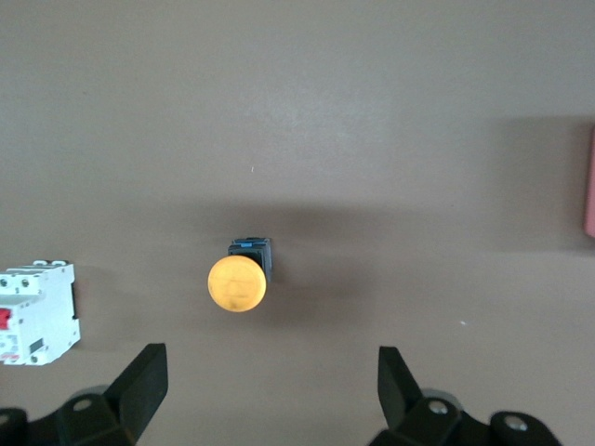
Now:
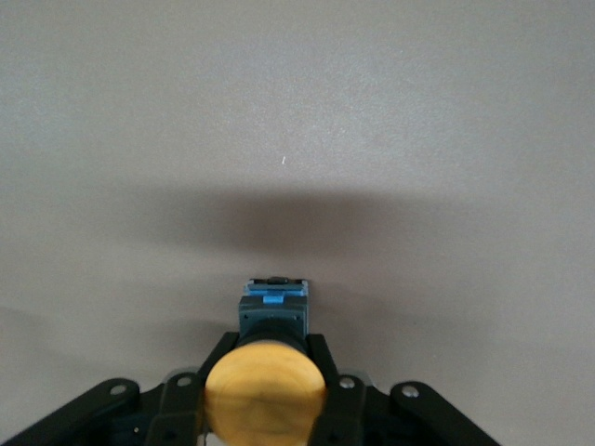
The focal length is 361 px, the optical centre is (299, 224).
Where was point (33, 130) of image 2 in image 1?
[106, 158]
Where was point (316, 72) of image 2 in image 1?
[268, 119]
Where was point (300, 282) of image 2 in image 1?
[264, 238]
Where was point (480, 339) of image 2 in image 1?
[372, 267]
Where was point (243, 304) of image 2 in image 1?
[230, 247]
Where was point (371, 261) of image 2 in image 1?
[306, 224]
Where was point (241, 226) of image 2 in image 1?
[230, 208]
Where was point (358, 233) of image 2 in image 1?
[297, 208]
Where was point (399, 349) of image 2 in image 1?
[326, 275]
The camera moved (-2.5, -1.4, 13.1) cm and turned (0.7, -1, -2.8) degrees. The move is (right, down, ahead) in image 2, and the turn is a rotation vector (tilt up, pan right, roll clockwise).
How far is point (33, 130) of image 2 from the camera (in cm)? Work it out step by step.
Same point in image 1: (106, 158)
Lens distortion: small
Without the rotation = (106, 158) rotated by (-0.7, 1, 2.8) degrees = (118, 154)
Disparity in x = 118 - 33 = 85 px
Pixels from centre = 118 - 299 = -181 px
Depth = (focal length * move right - pixels from centre * move ahead) / disparity = (361 * (-2.5) - (-181) * 13.1) / 85 = (-902.5 - (-2371.1)) / 85 = 1468.6 / 85 = 17.3 cm
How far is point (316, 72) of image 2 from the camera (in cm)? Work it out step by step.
Same point in image 1: (268, 119)
Lens distortion: small
Without the rotation = (268, 119) rotated by (-0.7, 1, 2.8) degrees = (279, 123)
Disparity in y = 123 - 72 = 51 px
Pixels from centre = 123 - 224 = -101 px
Depth = (focal length * move down - pixels from centre * move ahead) / disparity = (361 * (-1.4) - (-101) * 13.1) / 51 = (-505.4 - (-1323.1)) / 51 = 817.7 / 51 = 16.0 cm
